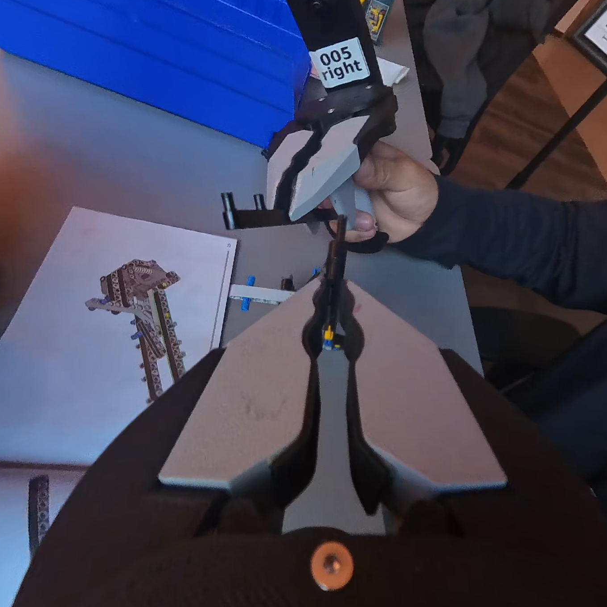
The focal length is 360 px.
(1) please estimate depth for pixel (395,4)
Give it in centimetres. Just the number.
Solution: 84.7
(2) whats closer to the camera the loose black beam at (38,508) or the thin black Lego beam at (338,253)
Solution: thin black Lego beam
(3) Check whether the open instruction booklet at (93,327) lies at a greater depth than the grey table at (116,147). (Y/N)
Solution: N.
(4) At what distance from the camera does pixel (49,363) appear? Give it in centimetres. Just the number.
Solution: 23.7
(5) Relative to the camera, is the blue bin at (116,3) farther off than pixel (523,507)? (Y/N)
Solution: Y.
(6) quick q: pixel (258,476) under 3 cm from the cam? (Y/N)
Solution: N.
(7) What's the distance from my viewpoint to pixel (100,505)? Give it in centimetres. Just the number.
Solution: 6.3
